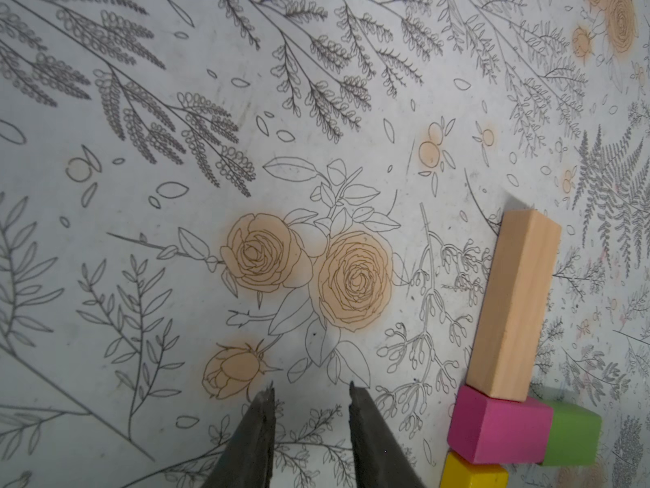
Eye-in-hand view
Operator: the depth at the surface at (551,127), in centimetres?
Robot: ~17.1 centimetres.
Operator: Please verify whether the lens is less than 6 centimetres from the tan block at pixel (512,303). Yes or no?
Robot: No.
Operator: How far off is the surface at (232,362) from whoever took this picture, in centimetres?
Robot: ~9.2 centimetres.
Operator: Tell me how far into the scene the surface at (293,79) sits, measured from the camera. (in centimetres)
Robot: ~9.7 centimetres.
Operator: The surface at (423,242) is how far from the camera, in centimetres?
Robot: ~12.9 centimetres.
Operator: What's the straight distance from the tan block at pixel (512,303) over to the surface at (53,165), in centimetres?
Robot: ~18.3 centimetres.
